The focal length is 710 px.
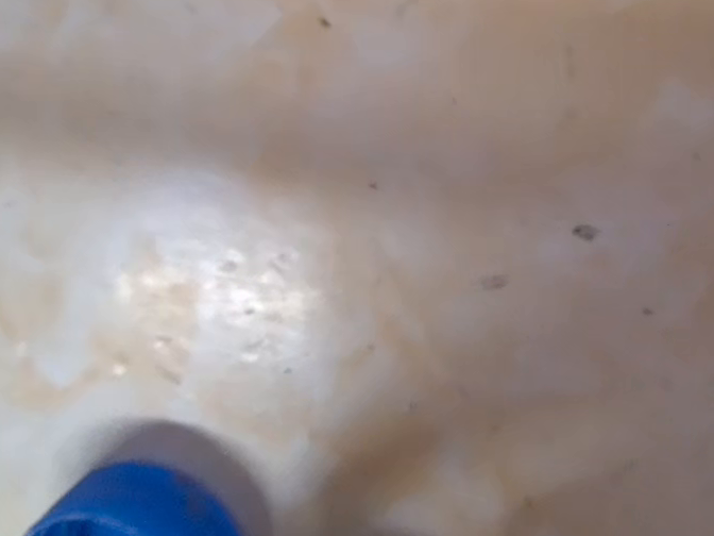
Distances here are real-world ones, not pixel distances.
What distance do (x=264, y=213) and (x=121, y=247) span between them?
0.071 feet

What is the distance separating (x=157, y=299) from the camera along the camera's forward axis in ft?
0.335

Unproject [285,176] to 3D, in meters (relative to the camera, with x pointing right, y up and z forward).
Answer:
(-0.009, 0.011, 0.093)

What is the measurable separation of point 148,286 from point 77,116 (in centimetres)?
2.4

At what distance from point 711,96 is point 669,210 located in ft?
0.043

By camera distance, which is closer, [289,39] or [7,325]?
[289,39]

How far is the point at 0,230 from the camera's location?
0.338ft

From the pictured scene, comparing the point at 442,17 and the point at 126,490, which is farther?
the point at 126,490

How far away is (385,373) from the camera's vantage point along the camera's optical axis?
10.0 cm

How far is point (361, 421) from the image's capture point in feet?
0.338

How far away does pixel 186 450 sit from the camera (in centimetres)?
10.9

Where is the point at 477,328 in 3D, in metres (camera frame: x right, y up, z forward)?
(0.016, -0.007, 0.095)

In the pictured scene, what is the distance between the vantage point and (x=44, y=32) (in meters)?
0.093

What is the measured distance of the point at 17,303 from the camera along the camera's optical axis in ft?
0.349

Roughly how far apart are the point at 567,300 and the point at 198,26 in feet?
0.188

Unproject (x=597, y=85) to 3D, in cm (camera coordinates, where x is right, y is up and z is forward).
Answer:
(2.8, 2.0, 8.3)

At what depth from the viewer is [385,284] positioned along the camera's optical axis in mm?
96

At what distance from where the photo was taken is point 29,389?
11.1 centimetres

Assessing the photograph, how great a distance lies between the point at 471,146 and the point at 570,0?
0.063 feet

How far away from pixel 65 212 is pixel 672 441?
0.088 metres
